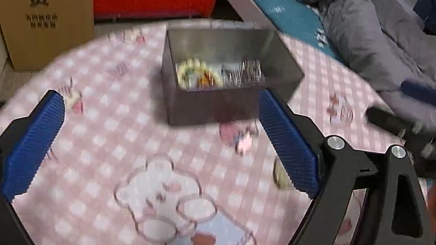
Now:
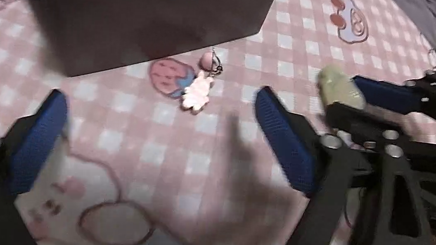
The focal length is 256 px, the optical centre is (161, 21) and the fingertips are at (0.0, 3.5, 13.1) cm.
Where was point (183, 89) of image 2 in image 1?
[237, 141]
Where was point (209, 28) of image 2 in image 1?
[252, 109]
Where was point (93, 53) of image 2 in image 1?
[188, 117]
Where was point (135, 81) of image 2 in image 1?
[211, 135]
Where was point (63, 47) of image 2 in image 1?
[174, 113]
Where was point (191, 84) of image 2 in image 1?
[242, 139]
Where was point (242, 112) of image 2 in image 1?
[267, 156]
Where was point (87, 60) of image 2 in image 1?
[184, 119]
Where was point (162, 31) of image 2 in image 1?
[227, 109]
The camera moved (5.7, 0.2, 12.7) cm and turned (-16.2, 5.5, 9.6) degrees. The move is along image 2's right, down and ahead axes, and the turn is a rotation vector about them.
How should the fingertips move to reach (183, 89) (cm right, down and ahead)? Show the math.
Match in image 1: (237, 141)
Lens distortion: too large to triangulate
Depth by eye ≈ 14.7 cm
Right of the camera = (x − centre x) × depth ÷ focal length = (183 − 161) × 14.7 ÷ 256 = 1.3 cm
Down from the camera = (y − centre y) × depth ÷ focal length = (89 − 21) × 14.7 ÷ 256 = 3.9 cm
From the fingertips = (right, down, depth) − fingertips = (1.3, 3.9, 14.7) − (0.0, 3.5, 13.1) = (1.3, 0.4, 1.6) cm
Is that point where the fingertips would close? maybe
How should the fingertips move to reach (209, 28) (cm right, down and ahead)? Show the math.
Match in image 1: (252, 109)
Lens distortion: too large to triangulate
Depth by eye ≈ 15.2 cm
Right of the camera = (x − centre x) × depth ÷ focal length = (209 − 161) × 15.2 ÷ 256 = 2.8 cm
Down from the camera = (y − centre y) × depth ÷ focal length = (28 − 21) × 15.2 ÷ 256 = 0.4 cm
From the fingertips = (right, down, depth) − fingertips = (2.8, 0.4, 15.2) − (0.0, 3.5, 13.1) = (2.8, -3.1, 2.1) cm
Is that point where the fingertips would close? no
